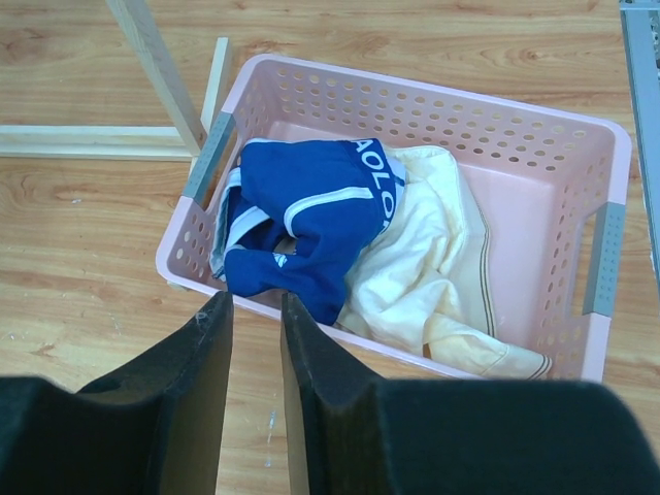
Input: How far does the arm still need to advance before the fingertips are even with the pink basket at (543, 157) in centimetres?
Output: 20.7
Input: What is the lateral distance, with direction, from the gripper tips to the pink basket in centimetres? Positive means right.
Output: 22.6
